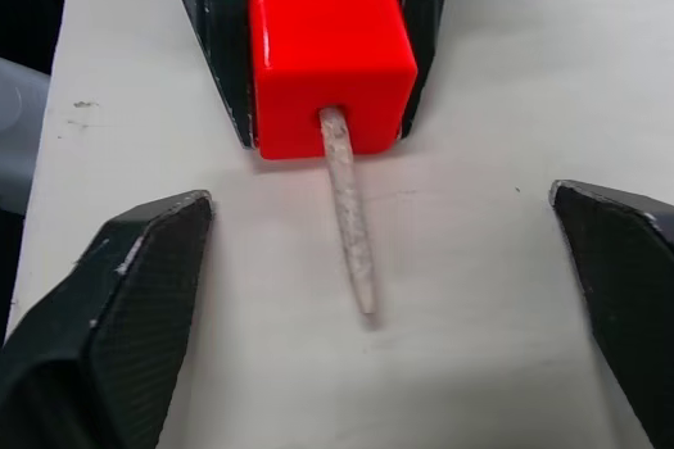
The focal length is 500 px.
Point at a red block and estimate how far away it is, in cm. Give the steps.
Pixel: (330, 54)
Edges: (251, 61), (413, 53)
Apparent span = √((413 - 251)² + (61 - 53)²) = 162 px
Actual span ≈ 3.0 cm
Depth = focal length × actual span / apparent span = 500 × 3.0 / 162 = 9.3 cm
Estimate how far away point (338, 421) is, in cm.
8.5
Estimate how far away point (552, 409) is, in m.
0.085
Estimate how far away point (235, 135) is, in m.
0.110
